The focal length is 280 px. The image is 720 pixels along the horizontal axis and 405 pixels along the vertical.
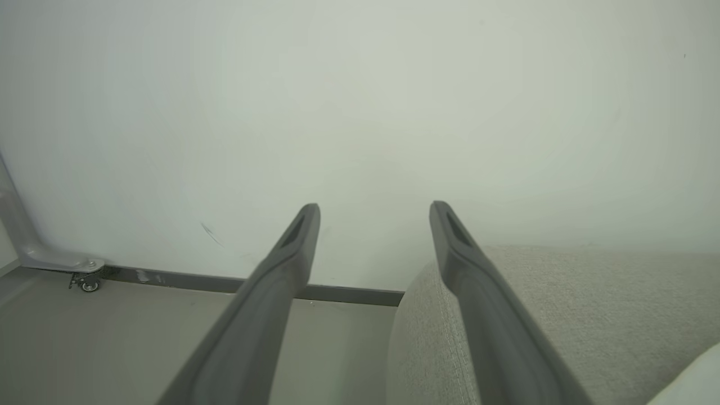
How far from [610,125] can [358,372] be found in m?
0.66

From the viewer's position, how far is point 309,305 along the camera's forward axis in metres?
0.71

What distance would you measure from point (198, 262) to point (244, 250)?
0.14 meters

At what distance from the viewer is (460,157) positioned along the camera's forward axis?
0.53 metres

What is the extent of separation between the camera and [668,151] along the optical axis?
481mm

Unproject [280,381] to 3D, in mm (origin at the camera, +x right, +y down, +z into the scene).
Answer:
(-157, 305, 533)

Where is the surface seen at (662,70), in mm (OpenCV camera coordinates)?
(490, -250, 420)

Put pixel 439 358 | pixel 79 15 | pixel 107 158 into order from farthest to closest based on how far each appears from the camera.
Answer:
pixel 107 158, pixel 79 15, pixel 439 358

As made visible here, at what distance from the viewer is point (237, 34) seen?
45.2 centimetres

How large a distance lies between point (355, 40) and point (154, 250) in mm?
668

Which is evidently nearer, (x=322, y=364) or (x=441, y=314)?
(x=441, y=314)

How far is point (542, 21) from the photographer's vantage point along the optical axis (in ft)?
1.35

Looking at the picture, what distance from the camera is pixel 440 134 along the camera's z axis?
50.7 cm

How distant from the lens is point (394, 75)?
46.6 cm

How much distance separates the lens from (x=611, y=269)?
29.0cm

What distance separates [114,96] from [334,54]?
43.4cm

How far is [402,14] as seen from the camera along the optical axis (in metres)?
0.42

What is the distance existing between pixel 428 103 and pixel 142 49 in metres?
0.52

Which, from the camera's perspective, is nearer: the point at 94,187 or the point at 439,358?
the point at 439,358

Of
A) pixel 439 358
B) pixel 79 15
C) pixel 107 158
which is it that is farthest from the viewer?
pixel 107 158

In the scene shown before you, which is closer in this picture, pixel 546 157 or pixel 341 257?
pixel 546 157

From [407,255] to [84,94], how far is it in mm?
737

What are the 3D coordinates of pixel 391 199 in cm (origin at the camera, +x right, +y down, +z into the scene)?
(6.3, -5.2, 57.8)
